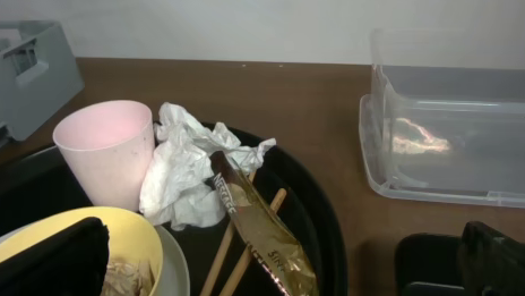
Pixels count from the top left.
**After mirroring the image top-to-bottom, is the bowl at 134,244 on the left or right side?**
left

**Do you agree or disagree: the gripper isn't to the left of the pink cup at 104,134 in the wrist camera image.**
agree

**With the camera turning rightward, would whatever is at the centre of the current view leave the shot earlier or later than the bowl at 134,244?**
later

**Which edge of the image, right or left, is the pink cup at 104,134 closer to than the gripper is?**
left

